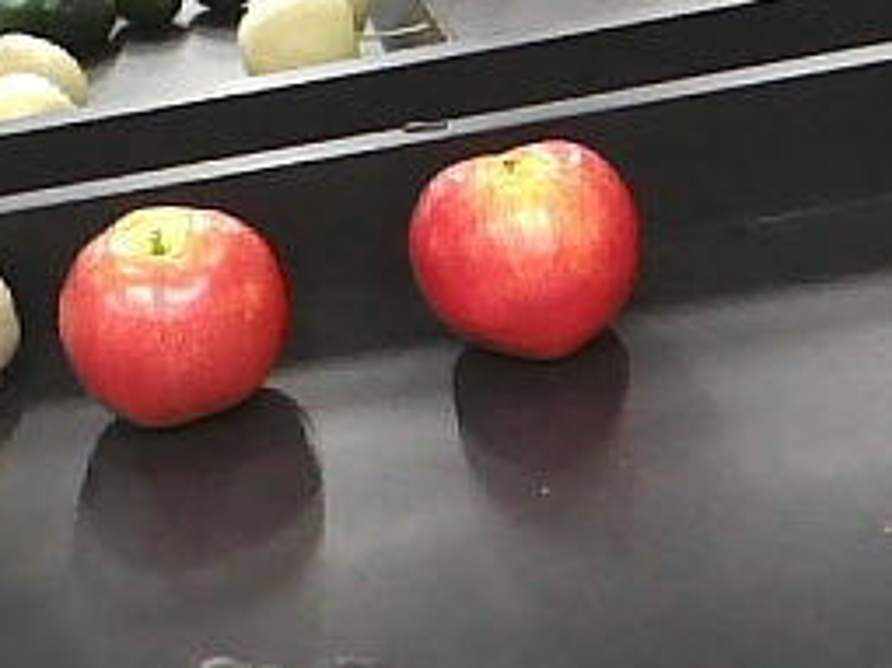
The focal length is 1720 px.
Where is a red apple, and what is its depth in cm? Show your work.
Pixel: (519, 236)
Edge pixels: (411, 250), (638, 250)
Size in the image = 638 − 411 = 227 px
Physical size ≈ 9.6 cm
Depth = focal length × physical size / size in the image = 1720 × 9.6 / 227 = 72.7 cm
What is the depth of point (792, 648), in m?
0.540
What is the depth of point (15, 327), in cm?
81.9
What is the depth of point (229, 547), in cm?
65.8
